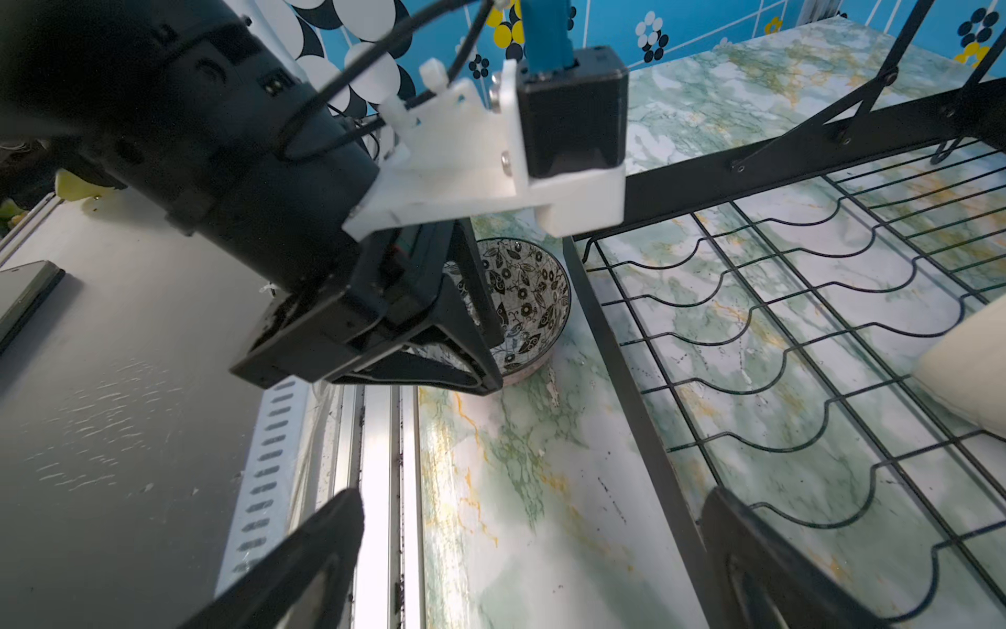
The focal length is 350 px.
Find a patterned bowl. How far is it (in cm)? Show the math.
Pixel: (525, 273)
Edge pixels: (520, 239), (537, 368)
Span in the image = sqrt((537 - 520)^2 + (368 - 239)^2) = 130 px
Real span ≈ 9.8 cm
Depth = focal length * real span / span in the image = 350 * 9.8 / 130 = 26.4 cm
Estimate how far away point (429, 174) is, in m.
0.12
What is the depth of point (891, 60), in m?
0.24
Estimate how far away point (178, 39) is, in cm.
8.8
